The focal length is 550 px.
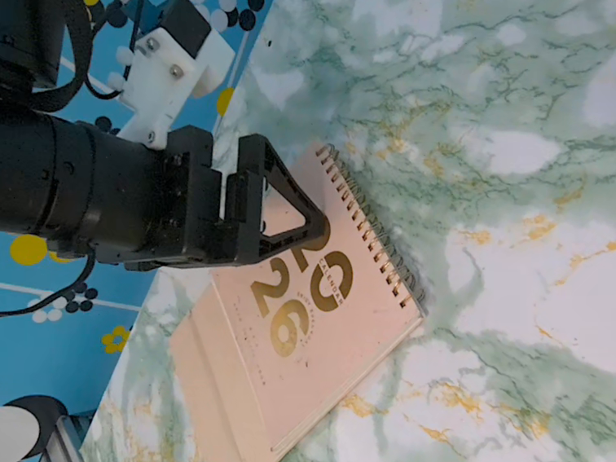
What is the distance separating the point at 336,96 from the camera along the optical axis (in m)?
0.40

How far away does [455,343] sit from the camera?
0.28 metres

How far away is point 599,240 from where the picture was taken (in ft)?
0.82

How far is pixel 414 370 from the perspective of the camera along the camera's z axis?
0.976ft

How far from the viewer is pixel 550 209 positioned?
270 mm

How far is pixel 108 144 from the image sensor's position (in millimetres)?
297

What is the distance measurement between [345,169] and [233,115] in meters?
0.15

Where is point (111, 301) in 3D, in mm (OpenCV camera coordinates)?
(-191, 68, 550)

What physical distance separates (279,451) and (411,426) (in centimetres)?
10.1

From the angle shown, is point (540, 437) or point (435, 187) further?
point (435, 187)

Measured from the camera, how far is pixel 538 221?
27.2 centimetres

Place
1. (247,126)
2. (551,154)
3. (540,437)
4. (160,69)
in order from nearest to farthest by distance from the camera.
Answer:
1. (540,437)
2. (551,154)
3. (160,69)
4. (247,126)

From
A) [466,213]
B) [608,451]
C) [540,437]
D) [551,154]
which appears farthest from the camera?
[466,213]

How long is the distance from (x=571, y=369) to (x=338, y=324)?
0.14 meters

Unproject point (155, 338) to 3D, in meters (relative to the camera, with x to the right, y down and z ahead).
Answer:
(-0.130, 0.090, 0.479)

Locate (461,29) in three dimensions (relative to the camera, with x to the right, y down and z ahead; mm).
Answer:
(93, -109, 337)

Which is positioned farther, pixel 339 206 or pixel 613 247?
pixel 339 206

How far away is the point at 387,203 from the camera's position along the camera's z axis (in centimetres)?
34.0

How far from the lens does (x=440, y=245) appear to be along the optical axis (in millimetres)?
307

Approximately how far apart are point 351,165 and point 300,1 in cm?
15.9

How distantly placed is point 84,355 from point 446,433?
1.350 ft

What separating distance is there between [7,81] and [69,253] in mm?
81

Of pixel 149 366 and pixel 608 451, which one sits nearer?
pixel 608 451
